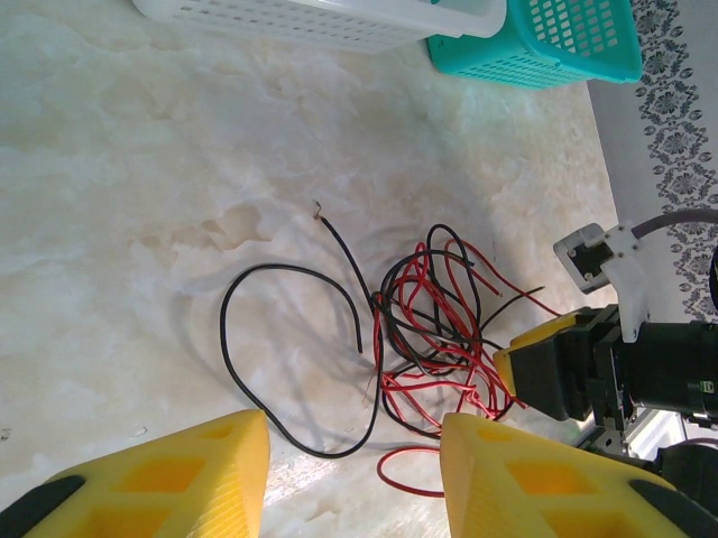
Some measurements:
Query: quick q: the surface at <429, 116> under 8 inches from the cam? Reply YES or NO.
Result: NO
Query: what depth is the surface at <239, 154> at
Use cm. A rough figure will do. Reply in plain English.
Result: From the lens, the surface at <239, 154> is about 29 centimeters away.
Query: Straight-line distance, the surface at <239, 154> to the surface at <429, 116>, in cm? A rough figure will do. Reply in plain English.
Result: The segment joining the surface at <239, 154> and the surface at <429, 116> has a length of 20 centimeters.
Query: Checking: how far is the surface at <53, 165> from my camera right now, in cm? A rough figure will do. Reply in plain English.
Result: The camera is separated from the surface at <53, 165> by 22 centimeters.
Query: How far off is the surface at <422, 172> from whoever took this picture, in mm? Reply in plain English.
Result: The surface at <422, 172> sits 392 millimeters from the camera.
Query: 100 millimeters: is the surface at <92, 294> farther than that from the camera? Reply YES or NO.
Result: YES
